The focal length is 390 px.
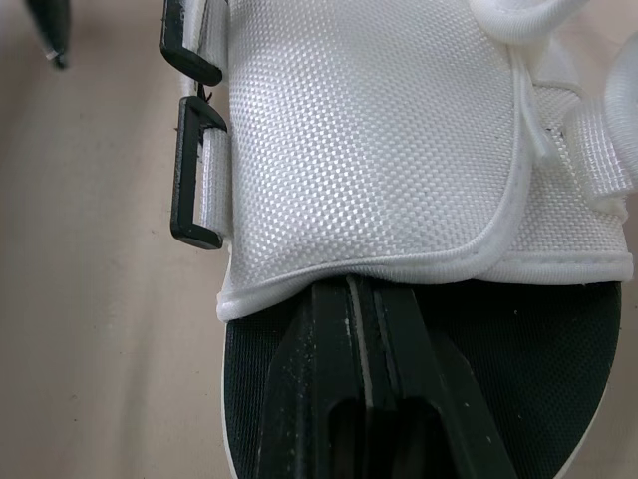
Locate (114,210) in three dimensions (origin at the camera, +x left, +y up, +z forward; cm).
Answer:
(7.5, 1.0, 14.4)

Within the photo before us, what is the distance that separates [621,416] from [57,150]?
0.692 feet

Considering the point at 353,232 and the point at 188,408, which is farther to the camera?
the point at 188,408

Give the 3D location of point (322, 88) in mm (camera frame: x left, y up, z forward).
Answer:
(-1, 31, 82)

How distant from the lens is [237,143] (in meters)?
0.088

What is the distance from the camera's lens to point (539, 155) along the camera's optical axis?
0.288 ft

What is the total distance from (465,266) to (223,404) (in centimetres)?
6.1

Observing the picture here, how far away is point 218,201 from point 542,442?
3.43 inches

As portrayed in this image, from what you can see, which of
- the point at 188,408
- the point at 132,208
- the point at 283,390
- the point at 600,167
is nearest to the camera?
the point at 283,390

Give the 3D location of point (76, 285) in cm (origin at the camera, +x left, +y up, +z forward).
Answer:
(8.0, -1.6, 13.0)

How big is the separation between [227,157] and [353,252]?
0.037 meters

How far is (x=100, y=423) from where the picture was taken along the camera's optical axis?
107mm

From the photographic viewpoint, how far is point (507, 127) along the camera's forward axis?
8.2 centimetres

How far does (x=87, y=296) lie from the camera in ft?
0.418

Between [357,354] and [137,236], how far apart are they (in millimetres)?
105

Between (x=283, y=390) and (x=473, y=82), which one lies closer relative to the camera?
(x=283, y=390)

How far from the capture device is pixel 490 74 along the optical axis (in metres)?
0.088

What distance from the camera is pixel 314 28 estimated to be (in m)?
0.088

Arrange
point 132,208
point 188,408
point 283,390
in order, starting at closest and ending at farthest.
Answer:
point 283,390 → point 188,408 → point 132,208

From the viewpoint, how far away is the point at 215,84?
0.315 ft

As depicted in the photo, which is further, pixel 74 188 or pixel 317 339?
pixel 74 188

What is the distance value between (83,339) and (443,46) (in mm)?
129

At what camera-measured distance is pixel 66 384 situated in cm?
11.4
